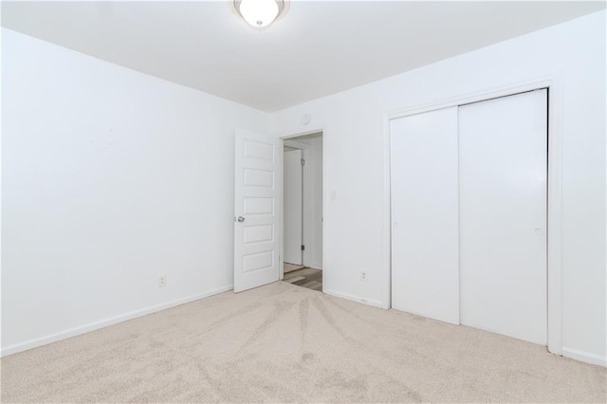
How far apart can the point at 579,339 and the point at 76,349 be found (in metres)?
3.70

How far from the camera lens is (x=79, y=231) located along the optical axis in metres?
2.46

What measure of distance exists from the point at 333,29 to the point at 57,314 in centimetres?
316

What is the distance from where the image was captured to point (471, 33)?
2.22 metres

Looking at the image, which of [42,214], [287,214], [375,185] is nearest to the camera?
[42,214]

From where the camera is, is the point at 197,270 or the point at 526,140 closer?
the point at 526,140

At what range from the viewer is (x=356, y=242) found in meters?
3.24

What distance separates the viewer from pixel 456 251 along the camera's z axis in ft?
8.52

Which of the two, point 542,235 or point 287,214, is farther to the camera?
point 287,214

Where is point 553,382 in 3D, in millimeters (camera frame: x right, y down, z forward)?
(1546, 1117, 1768)

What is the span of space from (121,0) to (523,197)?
3.23 m

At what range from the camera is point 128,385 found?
1.75m

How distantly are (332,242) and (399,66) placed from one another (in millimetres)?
2014

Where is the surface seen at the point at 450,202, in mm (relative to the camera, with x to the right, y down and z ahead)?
(1345, 4, 2623)

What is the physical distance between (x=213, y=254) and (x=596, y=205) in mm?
3510

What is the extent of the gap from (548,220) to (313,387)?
2080 mm

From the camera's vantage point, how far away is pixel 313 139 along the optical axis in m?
4.93

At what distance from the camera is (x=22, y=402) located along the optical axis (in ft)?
5.31

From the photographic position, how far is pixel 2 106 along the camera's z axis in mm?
2104

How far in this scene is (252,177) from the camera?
371 cm

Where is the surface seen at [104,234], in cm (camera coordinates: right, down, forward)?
(-181, 30, 261)

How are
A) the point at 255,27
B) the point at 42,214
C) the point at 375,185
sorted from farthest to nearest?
the point at 375,185
the point at 42,214
the point at 255,27
